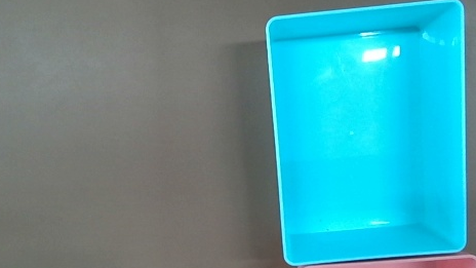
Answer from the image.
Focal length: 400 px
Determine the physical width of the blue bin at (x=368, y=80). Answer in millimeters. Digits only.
252
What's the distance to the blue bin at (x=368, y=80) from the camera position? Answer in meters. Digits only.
0.590
